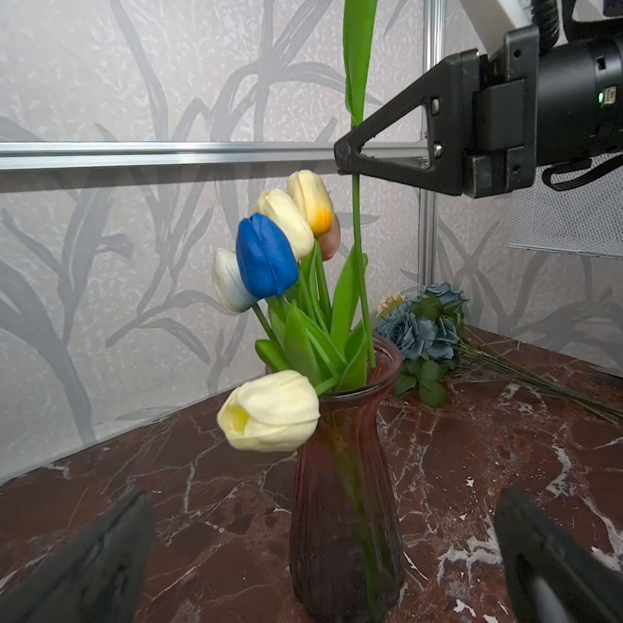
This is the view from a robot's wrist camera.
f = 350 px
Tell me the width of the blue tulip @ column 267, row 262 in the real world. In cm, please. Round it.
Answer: 3 cm.
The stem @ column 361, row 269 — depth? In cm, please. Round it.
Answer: 25 cm.
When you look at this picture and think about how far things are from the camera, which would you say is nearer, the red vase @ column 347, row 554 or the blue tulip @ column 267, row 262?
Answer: The blue tulip.
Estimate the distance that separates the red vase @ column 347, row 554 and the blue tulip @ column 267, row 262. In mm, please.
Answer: 219 mm.
